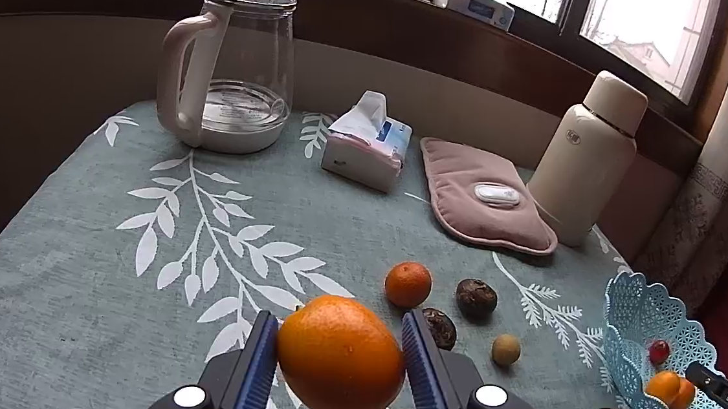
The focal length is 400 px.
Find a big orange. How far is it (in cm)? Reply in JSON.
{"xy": [341, 358], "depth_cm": 10.5}
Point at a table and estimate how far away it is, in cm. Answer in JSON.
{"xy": [86, 278], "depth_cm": 25.6}
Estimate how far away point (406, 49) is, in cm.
62.0
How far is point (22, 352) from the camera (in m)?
0.188
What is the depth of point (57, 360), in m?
0.197
